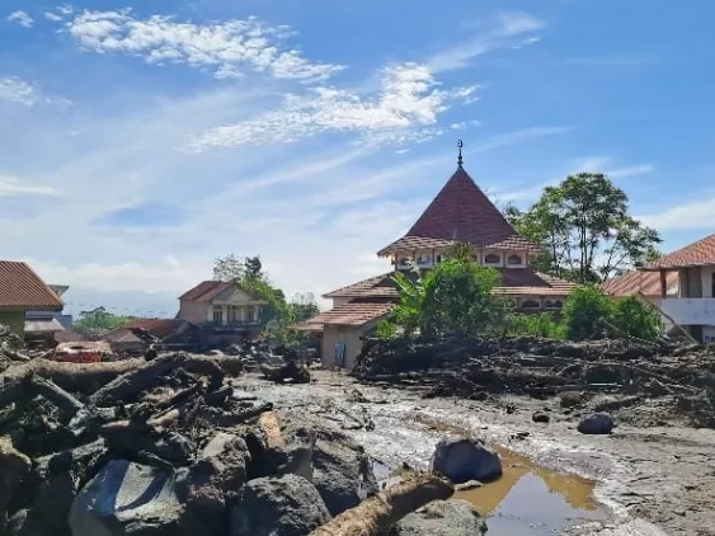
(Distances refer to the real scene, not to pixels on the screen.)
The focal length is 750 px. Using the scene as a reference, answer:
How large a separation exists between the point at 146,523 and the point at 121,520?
24cm

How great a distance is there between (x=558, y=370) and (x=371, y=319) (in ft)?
43.5

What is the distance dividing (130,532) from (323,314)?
31.4 m

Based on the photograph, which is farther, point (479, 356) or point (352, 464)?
point (479, 356)

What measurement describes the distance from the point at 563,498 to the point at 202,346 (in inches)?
1499

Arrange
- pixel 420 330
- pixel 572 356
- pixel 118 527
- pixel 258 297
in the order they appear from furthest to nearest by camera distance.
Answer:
pixel 258 297 > pixel 420 330 > pixel 572 356 > pixel 118 527

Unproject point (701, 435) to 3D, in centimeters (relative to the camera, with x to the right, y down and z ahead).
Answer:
(662, 322, 1442)

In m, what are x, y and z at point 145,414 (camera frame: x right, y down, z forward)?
(-2.37, 1.64, 8.44)

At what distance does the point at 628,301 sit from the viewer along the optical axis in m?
28.0

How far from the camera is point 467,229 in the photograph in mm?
39126

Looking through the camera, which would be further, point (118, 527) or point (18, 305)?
point (18, 305)

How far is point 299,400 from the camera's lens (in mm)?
22098

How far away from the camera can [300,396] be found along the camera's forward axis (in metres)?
23.4

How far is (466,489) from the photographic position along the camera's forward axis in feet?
38.2

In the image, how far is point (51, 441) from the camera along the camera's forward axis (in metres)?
9.08

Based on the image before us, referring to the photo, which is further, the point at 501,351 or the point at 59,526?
the point at 501,351

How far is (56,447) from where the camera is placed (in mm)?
9040

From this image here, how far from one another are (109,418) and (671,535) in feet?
21.8

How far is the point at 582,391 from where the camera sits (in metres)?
19.7

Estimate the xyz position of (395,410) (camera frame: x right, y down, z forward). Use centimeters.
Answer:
(103, 386, 2035)

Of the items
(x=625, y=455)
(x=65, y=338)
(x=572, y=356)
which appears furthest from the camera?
(x=65, y=338)

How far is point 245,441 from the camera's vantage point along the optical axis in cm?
858

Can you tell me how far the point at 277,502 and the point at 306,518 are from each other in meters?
0.32
